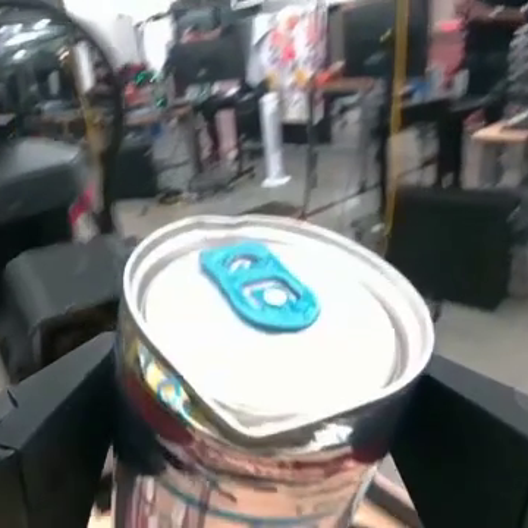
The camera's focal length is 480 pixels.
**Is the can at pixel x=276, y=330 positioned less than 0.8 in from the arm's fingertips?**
no

